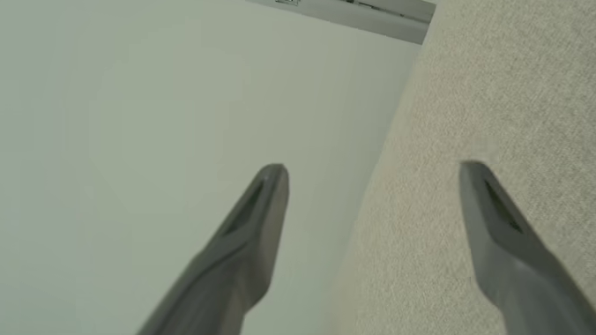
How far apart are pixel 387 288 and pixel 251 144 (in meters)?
0.531

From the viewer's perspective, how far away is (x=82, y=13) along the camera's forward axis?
70.4 centimetres

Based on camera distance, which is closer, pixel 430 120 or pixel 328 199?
pixel 430 120

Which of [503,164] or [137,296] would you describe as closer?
[503,164]

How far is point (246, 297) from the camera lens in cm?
8.4

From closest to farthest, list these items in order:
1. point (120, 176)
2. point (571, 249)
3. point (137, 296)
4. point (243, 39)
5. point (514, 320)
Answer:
point (514, 320) → point (571, 249) → point (243, 39) → point (120, 176) → point (137, 296)

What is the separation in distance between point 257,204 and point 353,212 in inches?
33.22

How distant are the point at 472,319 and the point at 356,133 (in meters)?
0.616

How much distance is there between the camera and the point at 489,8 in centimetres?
25.8

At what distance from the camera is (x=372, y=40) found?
2.369 ft

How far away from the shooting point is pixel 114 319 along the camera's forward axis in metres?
1.083

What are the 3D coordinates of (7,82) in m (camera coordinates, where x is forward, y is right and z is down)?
(0.765, -0.476, -0.142)

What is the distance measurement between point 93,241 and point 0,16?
0.461 meters

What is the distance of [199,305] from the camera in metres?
0.073

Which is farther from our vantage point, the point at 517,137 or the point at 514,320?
the point at 517,137

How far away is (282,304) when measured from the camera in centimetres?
108.0

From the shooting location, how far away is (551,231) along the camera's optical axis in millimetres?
175

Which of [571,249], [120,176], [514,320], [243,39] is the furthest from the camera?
[120,176]

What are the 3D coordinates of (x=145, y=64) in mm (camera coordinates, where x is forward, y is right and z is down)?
(750, -250, -172)

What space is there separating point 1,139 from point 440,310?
2.754ft

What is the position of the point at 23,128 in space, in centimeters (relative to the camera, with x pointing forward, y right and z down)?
(81.2, -47.6, -7.0)

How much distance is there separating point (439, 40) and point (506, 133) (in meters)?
0.154

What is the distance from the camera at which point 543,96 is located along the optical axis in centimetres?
19.2
